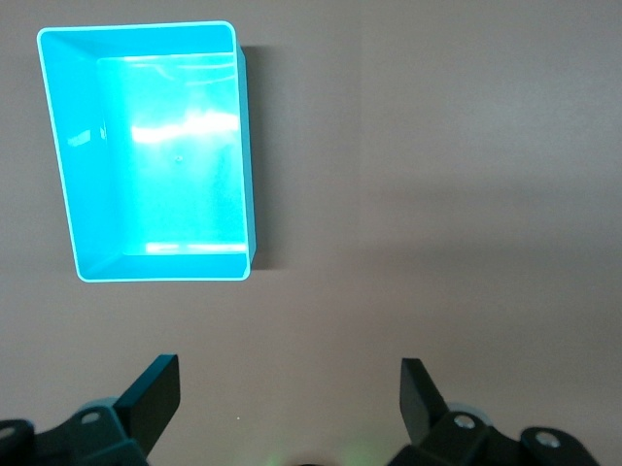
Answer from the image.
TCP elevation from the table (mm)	434
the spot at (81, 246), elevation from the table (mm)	87
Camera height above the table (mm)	580
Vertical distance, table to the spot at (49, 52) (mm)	88
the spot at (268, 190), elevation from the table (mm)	0
